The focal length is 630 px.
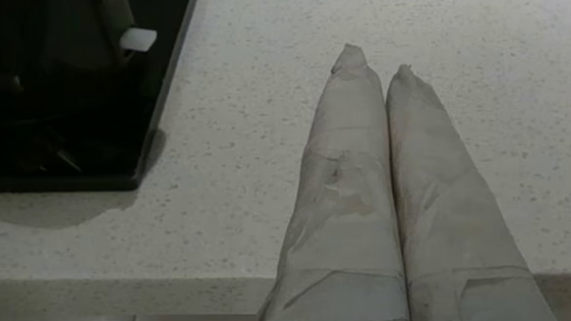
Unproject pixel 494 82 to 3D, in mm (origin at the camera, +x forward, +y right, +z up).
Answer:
(429, 145, 54)

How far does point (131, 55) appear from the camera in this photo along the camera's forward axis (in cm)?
43.7

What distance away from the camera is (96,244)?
1.203 feet

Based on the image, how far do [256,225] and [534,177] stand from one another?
0.17 m

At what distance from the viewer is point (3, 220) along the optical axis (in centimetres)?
38.5

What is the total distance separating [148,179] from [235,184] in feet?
0.18

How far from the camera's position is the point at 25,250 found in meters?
0.37

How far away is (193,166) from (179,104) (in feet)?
0.20

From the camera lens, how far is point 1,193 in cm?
40.0

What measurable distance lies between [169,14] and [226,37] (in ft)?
0.19

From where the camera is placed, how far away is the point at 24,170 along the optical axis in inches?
15.93

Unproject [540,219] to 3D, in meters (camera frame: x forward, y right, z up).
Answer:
(0.348, 0.143, -0.033)

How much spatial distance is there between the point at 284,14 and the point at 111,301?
0.26m

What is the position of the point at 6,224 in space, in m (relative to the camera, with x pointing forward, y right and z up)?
(0.384, -0.162, -0.037)

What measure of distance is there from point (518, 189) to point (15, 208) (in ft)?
0.98

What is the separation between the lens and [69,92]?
414 mm

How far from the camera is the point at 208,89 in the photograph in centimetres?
44.8

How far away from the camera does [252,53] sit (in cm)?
47.3
